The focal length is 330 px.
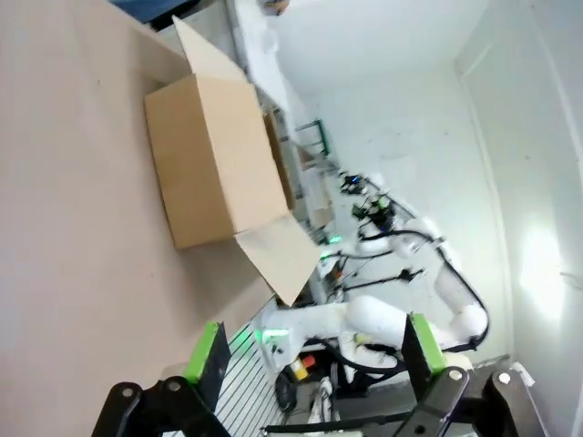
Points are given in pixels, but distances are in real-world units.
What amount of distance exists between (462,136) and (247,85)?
3343 mm

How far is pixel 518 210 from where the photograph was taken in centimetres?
273.1

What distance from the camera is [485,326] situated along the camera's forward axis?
0.89m

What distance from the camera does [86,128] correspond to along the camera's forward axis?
0.33 metres

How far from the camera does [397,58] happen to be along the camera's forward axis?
290.9cm

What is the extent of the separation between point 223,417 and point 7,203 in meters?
0.68

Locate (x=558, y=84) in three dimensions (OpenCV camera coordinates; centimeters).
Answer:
(194.4, -101.3, 167.1)

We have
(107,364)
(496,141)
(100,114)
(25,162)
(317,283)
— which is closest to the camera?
(25,162)

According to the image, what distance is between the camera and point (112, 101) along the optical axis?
38.7 centimetres

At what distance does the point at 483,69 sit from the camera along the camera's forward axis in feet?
8.72

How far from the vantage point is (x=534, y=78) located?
1.94 metres

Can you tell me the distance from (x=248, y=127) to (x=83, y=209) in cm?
28.8

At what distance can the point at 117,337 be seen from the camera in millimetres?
318

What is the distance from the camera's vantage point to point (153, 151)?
0.46 m

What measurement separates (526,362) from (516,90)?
286.1 centimetres

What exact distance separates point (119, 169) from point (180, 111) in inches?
4.94

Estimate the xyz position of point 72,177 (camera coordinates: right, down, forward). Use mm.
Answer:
(-239, -51, 303)

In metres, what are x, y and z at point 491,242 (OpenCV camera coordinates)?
(2.189, 0.209, 3.160)

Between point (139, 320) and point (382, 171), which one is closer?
point (139, 320)

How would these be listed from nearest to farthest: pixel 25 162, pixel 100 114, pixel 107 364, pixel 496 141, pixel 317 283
1. pixel 25 162
2. pixel 107 364
3. pixel 100 114
4. pixel 317 283
5. pixel 496 141

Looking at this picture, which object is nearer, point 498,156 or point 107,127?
point 107,127

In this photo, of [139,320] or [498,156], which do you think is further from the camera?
[498,156]

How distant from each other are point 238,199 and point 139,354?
0.24 metres
